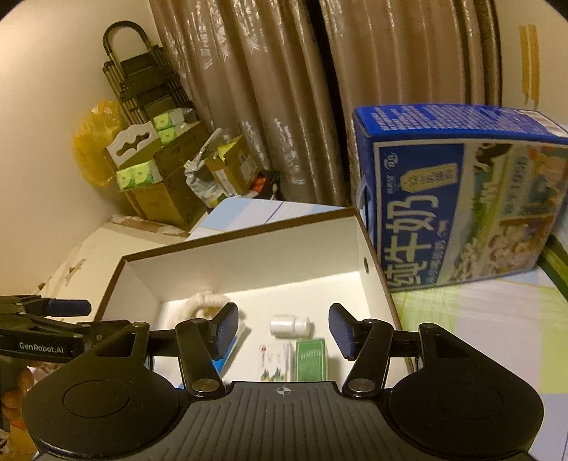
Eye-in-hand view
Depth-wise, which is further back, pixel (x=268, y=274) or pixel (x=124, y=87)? Pixel (x=124, y=87).
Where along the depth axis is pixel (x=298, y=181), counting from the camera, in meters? Approx. 1.67 meters.
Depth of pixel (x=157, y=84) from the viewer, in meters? Approx. 1.39 meters.
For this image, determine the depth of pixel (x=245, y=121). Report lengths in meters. Approx. 1.49 meters.
